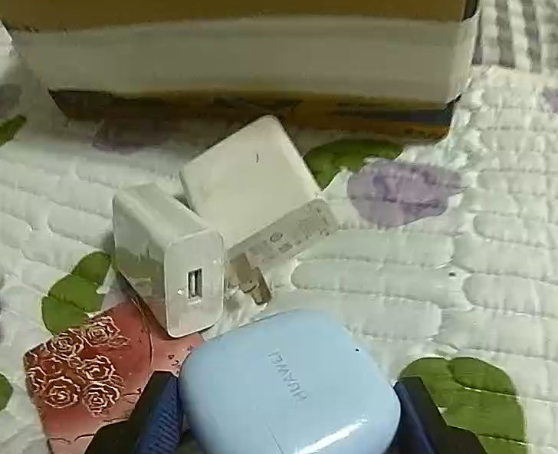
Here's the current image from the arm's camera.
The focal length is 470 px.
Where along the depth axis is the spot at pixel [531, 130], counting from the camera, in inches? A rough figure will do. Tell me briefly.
8 inches from the camera.
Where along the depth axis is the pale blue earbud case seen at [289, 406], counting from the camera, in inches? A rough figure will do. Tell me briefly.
4 inches from the camera.
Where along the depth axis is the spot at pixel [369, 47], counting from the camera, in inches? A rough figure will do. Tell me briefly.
6 inches from the camera.
